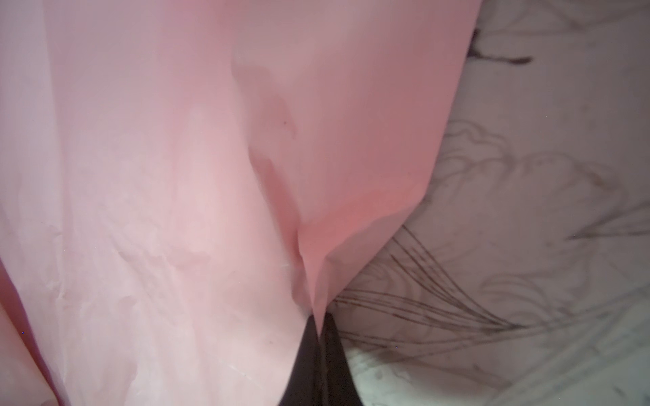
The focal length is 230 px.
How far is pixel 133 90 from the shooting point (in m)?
0.12

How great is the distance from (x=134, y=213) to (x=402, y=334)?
153 mm

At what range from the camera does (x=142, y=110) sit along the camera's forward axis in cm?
12.2

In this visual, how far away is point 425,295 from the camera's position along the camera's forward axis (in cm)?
8.0

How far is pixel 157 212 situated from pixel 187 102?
0.193 ft

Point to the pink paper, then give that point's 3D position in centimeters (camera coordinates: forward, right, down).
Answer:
(158, 176), at (12.2, -8.6, -1.1)

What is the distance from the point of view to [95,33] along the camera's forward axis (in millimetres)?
132

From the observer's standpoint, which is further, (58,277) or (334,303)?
(58,277)

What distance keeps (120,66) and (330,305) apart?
0.16 metres

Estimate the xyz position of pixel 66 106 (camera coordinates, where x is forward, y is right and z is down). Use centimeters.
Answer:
(15.6, -17.2, -5.9)

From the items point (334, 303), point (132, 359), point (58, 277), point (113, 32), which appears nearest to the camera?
point (334, 303)

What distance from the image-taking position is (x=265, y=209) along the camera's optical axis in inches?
3.84

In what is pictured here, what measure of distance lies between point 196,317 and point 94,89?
0.14m

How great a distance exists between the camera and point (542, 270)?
6.6cm

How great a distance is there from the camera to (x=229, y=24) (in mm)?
93

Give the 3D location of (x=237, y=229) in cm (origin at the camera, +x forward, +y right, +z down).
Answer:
(10.4, -3.7, 1.4)

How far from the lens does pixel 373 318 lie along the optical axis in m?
0.09

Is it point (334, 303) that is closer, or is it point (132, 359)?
point (334, 303)
